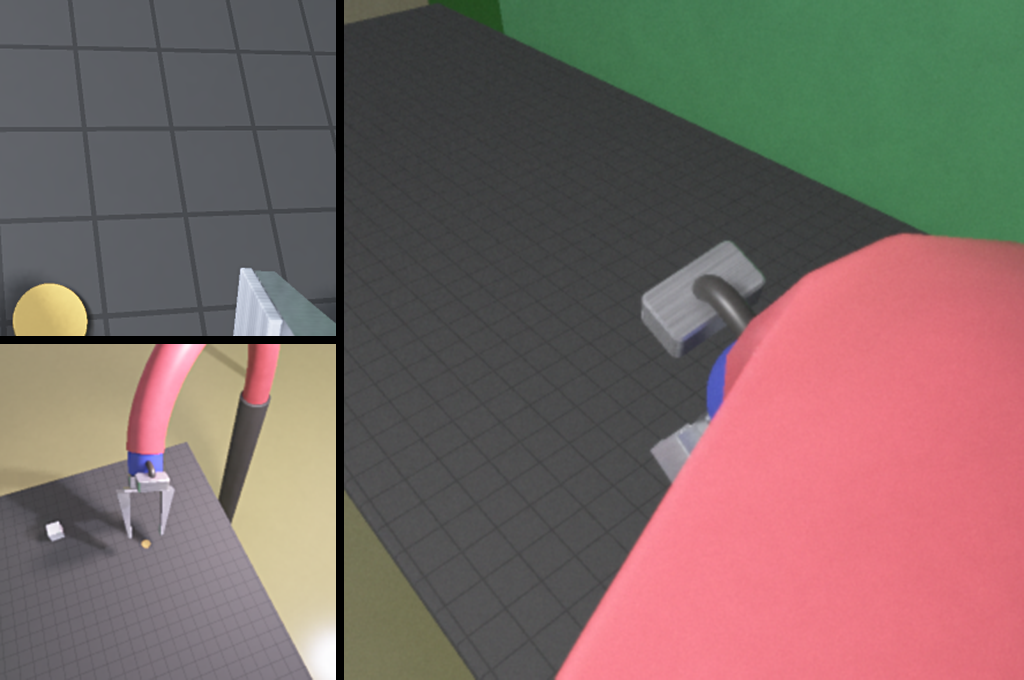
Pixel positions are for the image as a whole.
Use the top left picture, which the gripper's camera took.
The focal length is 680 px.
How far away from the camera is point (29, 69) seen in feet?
0.630

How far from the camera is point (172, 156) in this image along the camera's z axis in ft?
0.647

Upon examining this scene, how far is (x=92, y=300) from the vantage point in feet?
0.573

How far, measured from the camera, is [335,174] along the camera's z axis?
0.213m

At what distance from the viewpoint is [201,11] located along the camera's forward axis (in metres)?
0.219

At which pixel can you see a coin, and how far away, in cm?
(50, 321), 16.7 cm

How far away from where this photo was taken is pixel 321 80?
22.5cm
